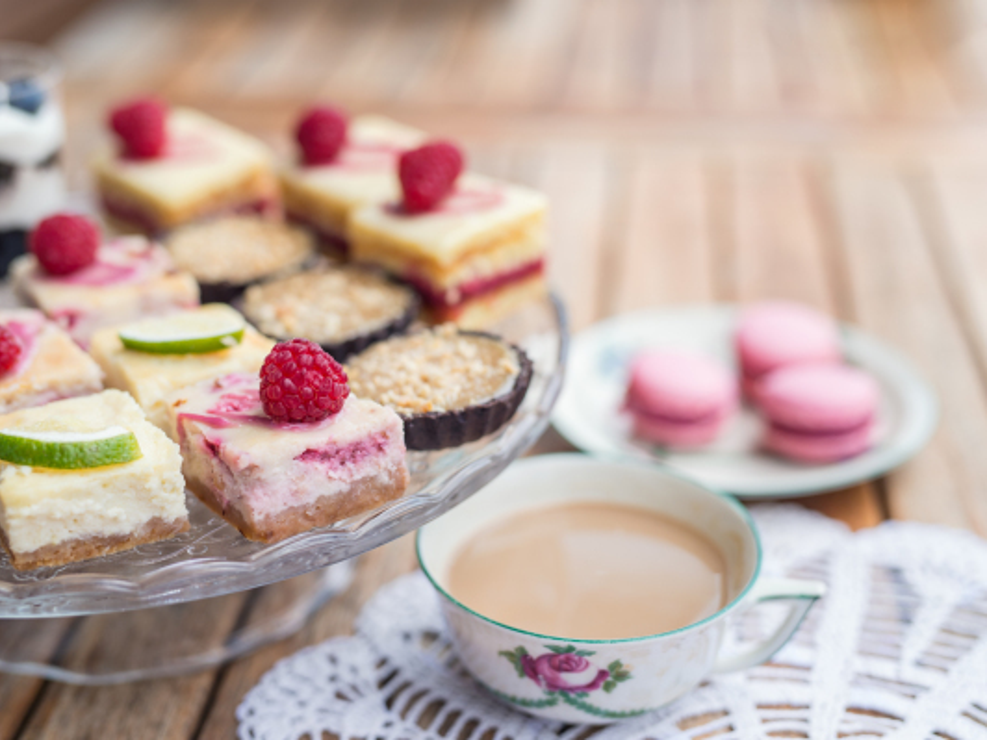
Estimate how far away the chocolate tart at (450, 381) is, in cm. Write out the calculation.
Endpoints: (344, 369), (533, 369)
Actual size: about 5.6 cm
Apparent size = 533 - 344 = 189 px
Focal length: about 2100 px
Distance from the camera = focal length * actual size / apparent size = 2100 * 5.6 / 189 = 62.2 cm
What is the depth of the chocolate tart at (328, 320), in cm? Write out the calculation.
Endpoints: (238, 304), (418, 311)
Actual size: about 5.9 cm
Apparent size = sqrt((418 - 238)^2 + (311 - 304)^2) = 180 px
Distance from the camera = focal length * actual size / apparent size = 2100 * 5.9 / 180 = 68.8 cm
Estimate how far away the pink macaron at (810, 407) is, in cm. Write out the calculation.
Endpoints: (756, 397), (879, 397)
Actual size: about 4.2 cm
Apparent size = 879 - 756 = 123 px
Distance from the camera = focal length * actual size / apparent size = 2100 * 4.2 / 123 = 71.7 cm
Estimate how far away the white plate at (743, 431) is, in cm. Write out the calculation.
Endpoints: (566, 371), (933, 431)
Actual size: about 13.2 cm
Apparent size = sqrt((933 - 566)^2 + (431 - 371)^2) = 372 px
Distance from the camera = focal length * actual size / apparent size = 2100 * 13.2 / 372 = 74.5 cm
